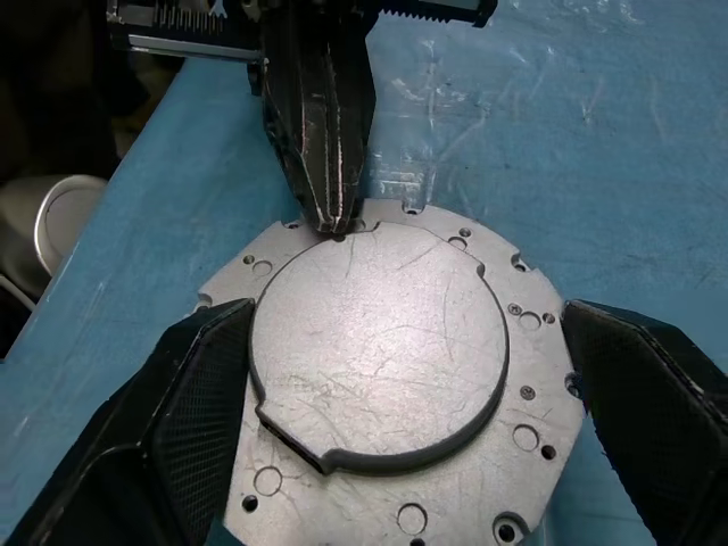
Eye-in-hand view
**Question:** Depth-wise, the spot at pixel (399, 390) or the spot at pixel (325, 90): which comes first?
**Answer:** the spot at pixel (399, 390)

**Question:** Nearer to camera: the lid seen at (381, 364), or the spot at pixel (312, 146)?
**Answer:** the lid seen at (381, 364)

**Question:** How far away does the spot at pixel (654, 398) sit from the point where this was shot?
**Answer:** 6.8 cm

